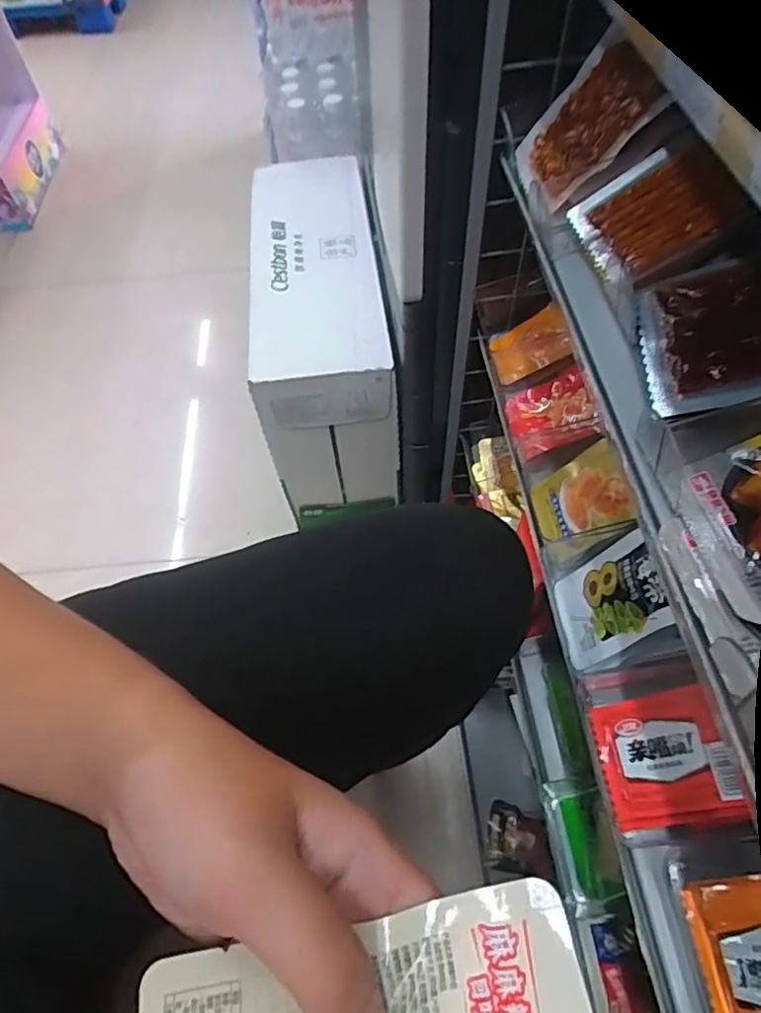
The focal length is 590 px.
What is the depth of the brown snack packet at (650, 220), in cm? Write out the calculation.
Edges: (588, 254), (726, 172)
Real span ~ 10.0 cm
Span in pixels = sqrt((726 - 588)**2 + (254 - 172)**2) = 161 px
Depth = focal length * real span / span in pixels = 590 * 10.0 / 161 = 36.6 cm
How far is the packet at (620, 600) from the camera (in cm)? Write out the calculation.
Edges: (560, 628), (658, 575)
Real span ~ 7.6 cm
Span in pixels = sqrt((658 - 560)**2 + (628 - 575)**2) = 111 px
Depth = focal length * real span / span in pixels = 590 * 7.6 / 111 = 40.4 cm
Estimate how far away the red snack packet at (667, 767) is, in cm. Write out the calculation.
Edges: (650, 694), (684, 826)
Real span ~ 8.3 cm
Span in pixels = sqrt((684 - 650)**2 + (826 - 694)**2) = 136 px
Depth = focal length * real span / span in pixels = 590 * 8.3 / 136 = 36.0 cm
